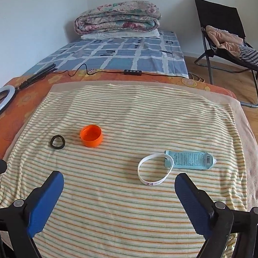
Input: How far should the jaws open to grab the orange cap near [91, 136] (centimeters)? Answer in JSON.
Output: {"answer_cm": 4.8}
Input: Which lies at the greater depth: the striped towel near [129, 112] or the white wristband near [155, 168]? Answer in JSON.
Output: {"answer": "striped towel"}
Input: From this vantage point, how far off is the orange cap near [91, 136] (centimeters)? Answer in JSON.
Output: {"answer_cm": 32.2}
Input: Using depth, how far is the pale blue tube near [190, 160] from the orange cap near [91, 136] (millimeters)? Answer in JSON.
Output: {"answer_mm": 209}
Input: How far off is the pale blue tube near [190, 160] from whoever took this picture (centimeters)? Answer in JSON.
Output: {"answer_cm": 26.3}
